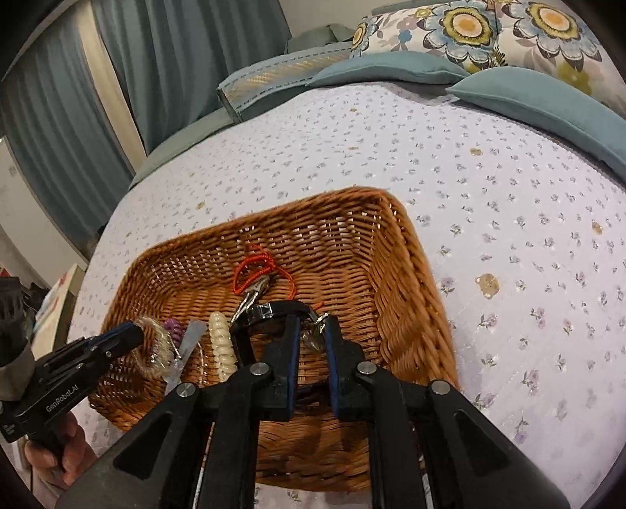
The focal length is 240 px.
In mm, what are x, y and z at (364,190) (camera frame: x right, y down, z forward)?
(40, -54, 178)

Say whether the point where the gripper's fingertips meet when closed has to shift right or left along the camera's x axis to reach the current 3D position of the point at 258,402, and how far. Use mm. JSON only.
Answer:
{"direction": "left", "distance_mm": 18}

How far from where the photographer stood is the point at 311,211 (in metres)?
0.192

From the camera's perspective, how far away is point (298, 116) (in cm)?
60.8

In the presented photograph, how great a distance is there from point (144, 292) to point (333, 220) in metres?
0.224

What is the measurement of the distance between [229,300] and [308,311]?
10.5 cm

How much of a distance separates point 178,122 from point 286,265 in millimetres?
2209

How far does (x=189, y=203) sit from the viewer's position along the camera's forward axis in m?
0.423

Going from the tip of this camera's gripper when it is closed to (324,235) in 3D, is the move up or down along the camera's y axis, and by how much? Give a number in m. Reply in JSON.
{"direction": "up", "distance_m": 0.058}

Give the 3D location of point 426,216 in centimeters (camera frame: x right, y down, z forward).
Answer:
(11.9, -4.7, 22.7)

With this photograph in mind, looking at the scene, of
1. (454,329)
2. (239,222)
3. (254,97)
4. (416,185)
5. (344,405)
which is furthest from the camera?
(254,97)

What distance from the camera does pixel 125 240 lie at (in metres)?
0.421

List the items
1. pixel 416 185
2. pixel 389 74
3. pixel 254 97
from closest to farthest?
1. pixel 416 185
2. pixel 389 74
3. pixel 254 97

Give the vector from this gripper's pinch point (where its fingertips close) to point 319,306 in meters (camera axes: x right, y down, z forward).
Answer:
(0.005, -0.001, 0.054)

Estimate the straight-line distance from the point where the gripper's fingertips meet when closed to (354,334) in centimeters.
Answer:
4.6

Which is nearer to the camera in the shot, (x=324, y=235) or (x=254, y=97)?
(x=324, y=235)

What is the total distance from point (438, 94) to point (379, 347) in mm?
641

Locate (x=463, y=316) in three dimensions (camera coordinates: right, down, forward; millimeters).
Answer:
(111, 41, 148)

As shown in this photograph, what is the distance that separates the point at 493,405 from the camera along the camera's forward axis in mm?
100

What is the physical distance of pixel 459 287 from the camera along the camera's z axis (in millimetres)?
164

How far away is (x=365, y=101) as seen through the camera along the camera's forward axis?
52.3 centimetres

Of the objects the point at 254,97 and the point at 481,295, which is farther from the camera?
the point at 254,97

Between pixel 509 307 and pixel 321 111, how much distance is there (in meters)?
0.637

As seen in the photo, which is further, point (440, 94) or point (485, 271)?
point (440, 94)

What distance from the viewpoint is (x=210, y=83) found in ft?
5.048

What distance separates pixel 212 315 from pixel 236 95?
102.6cm

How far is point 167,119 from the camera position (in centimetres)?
155.1
